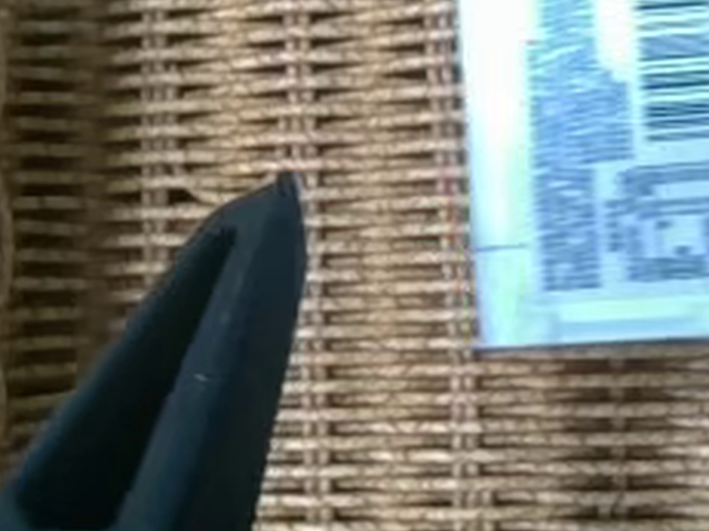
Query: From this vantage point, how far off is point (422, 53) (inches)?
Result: It's roughly 7.6 inches from the lens.
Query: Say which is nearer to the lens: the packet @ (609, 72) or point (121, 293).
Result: That's the packet @ (609, 72).
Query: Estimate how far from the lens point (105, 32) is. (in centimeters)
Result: 20.9 centimeters or so.
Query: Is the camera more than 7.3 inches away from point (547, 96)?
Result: no
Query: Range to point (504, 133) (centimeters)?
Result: Estimated at 13.9 centimeters.
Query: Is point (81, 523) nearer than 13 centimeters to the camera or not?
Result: yes
